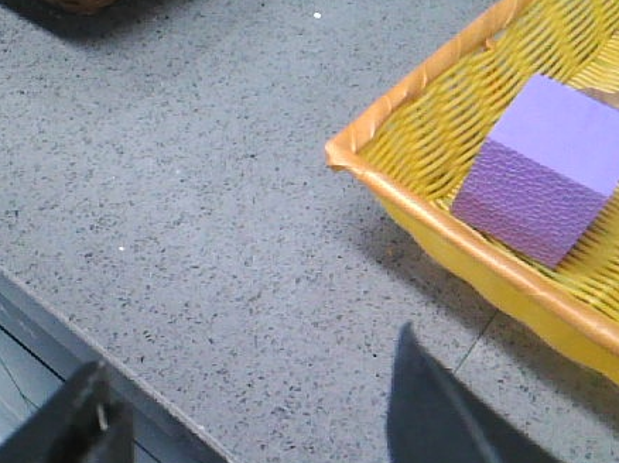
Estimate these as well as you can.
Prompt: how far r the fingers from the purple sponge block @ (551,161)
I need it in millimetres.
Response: 252 mm

